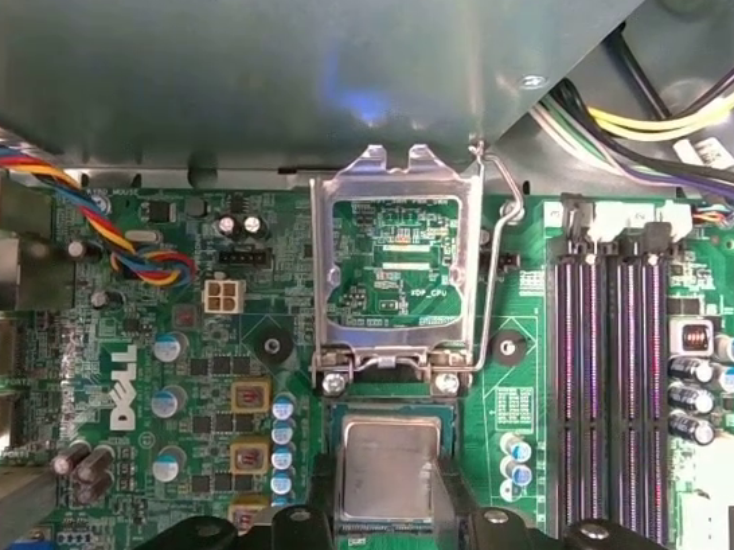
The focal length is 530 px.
The distance between the lens and the grey metal panel at (256, 57) is 96 mm.
The distance between the lens and pixel (270, 59) is 98 mm.
Pixel (256, 495) sits 163 mm from the camera.
